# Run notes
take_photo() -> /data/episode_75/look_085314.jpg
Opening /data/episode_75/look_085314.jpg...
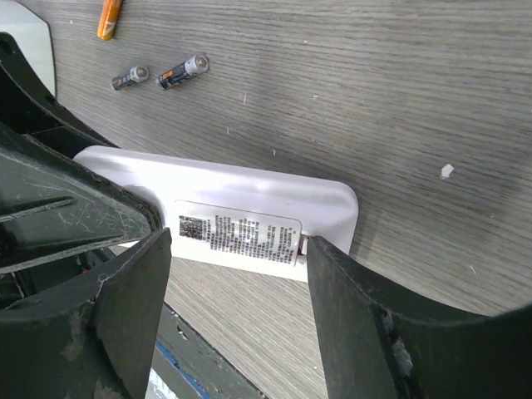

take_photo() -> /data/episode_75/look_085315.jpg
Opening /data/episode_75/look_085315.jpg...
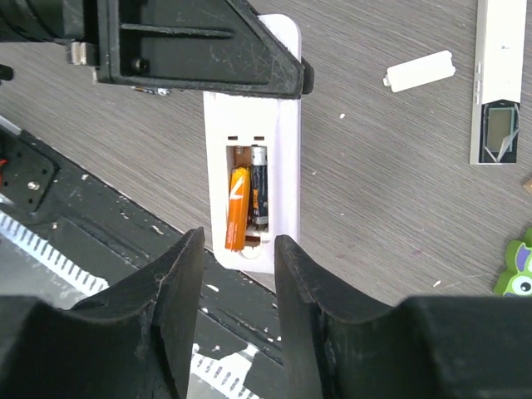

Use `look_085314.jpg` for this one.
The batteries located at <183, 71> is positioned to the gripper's left.
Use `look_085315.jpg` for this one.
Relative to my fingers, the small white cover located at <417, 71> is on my right.
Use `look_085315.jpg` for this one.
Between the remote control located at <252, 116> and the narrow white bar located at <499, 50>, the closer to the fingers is the remote control.
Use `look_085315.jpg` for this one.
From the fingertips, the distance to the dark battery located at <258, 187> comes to 4.3 centimetres.
